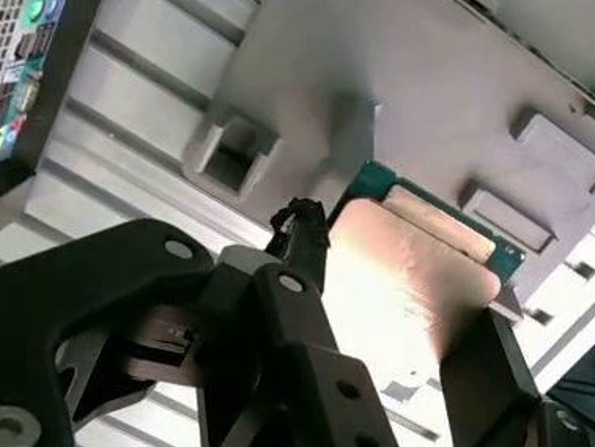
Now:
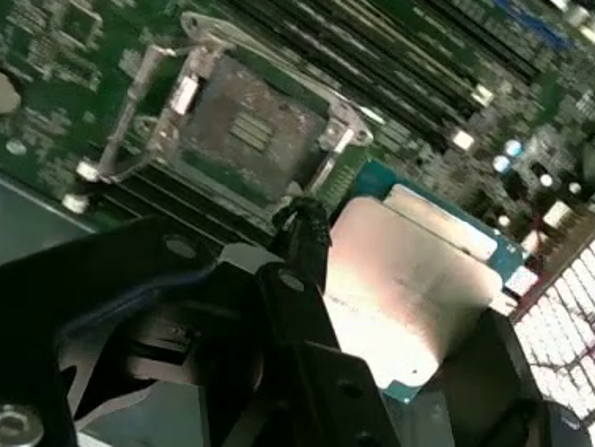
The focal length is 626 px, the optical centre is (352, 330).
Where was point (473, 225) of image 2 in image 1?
moved
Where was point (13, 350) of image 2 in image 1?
on the gripper
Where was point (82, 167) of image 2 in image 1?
out of view
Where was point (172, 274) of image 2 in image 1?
on the gripper
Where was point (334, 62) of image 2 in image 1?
out of view
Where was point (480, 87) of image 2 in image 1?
out of view
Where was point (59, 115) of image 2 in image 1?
out of view
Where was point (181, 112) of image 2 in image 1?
out of view
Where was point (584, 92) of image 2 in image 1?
out of view
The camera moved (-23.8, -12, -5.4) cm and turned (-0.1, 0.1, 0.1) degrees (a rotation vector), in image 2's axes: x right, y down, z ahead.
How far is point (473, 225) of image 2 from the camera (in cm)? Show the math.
In image 1: it moved, so can't triangulate
Depth ≈ 14.6 cm
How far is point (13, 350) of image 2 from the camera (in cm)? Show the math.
In image 1: it moves with the camera, so can't triangulate
Depth ≈ 7.5 cm
